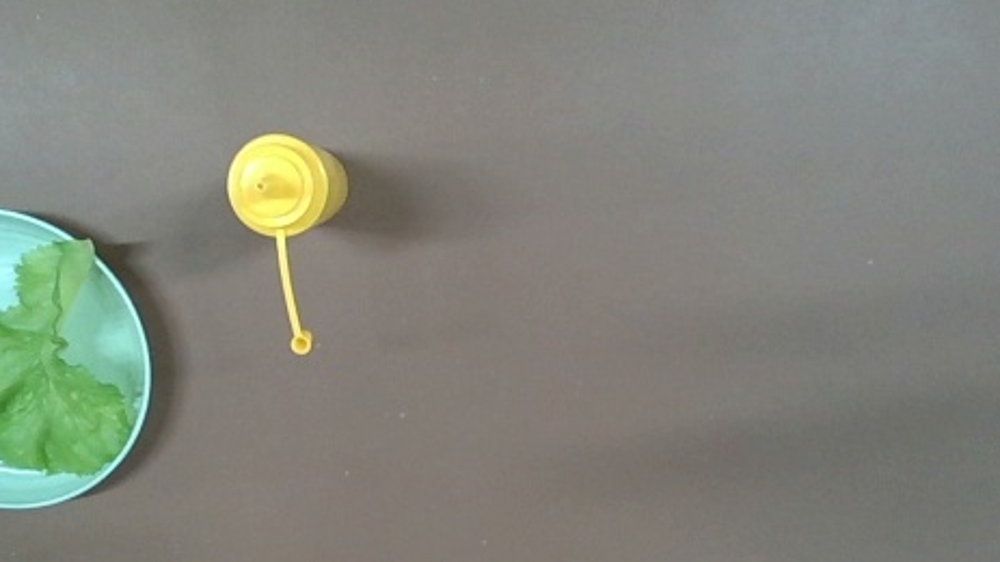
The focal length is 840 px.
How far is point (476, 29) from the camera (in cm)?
50.7
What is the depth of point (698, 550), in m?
0.591
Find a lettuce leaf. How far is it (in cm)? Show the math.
Position in the image: (42, 407)
Edges: (15, 288), (59, 473)
Size in pixels = √((59 - 15)² + (473 - 288)²) = 190 px
Real size ≈ 12.6 cm
Distance = focal length × real size / size in pixels = 840 × 12.6 / 190 = 55.7 cm
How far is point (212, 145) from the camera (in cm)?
52.6
